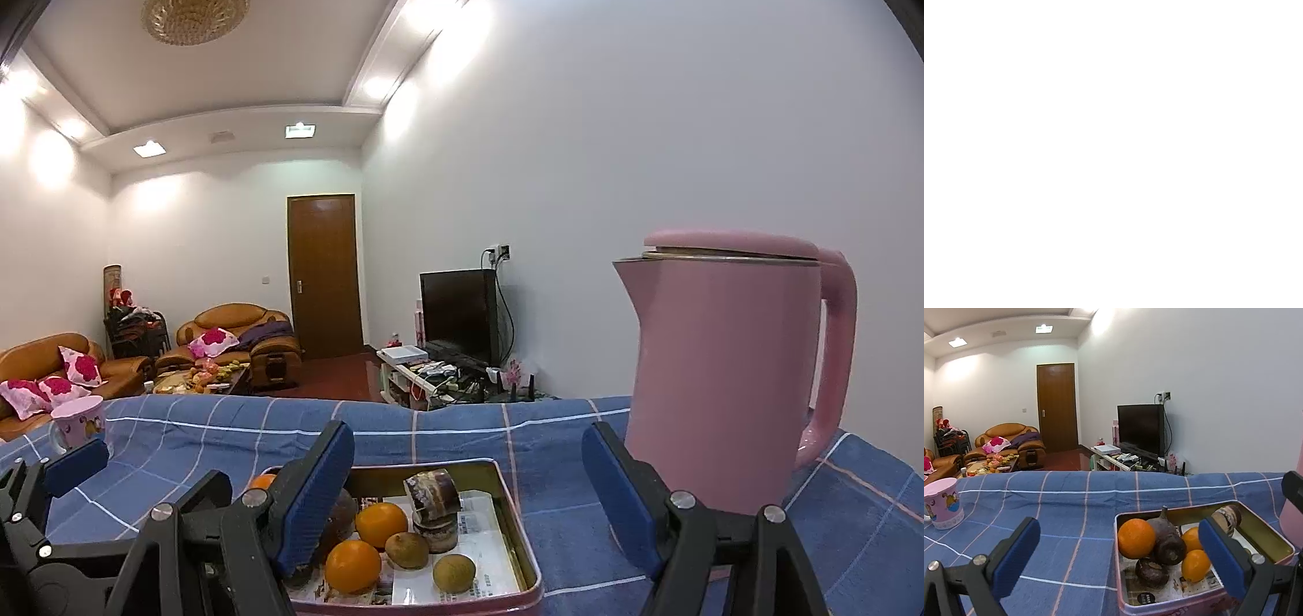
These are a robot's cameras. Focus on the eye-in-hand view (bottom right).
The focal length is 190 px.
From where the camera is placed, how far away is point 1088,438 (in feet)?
12.971

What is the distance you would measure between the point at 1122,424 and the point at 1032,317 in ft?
9.027

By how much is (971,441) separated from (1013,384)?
1.592 meters

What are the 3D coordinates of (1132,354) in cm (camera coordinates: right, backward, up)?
(21.6, -197.2, 124.4)

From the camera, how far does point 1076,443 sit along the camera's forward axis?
14.904 feet

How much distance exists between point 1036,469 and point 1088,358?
2.330 metres

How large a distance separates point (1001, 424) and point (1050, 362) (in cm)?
176.4

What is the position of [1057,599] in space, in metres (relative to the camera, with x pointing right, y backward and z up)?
(-0.061, -0.162, -0.147)

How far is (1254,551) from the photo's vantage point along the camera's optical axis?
0.192 meters

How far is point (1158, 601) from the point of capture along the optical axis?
0.512ft

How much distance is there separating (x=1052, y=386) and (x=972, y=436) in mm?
2159

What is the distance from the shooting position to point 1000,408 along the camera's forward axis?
140.28 inches

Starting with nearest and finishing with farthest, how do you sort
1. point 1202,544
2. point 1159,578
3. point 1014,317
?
1. point 1202,544
2. point 1159,578
3. point 1014,317

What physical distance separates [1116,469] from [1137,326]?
5.357 ft

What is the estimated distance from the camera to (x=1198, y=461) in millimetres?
1375

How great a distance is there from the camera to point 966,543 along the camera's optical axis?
23.0cm

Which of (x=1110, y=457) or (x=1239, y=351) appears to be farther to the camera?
(x=1110, y=457)

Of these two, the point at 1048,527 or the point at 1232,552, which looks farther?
the point at 1048,527

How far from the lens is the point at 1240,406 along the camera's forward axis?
0.958m

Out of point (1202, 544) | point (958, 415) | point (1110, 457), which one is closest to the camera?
point (1202, 544)

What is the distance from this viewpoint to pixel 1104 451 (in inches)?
84.91

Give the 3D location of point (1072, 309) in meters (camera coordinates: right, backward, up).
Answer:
(-0.752, -2.563, 2.719)
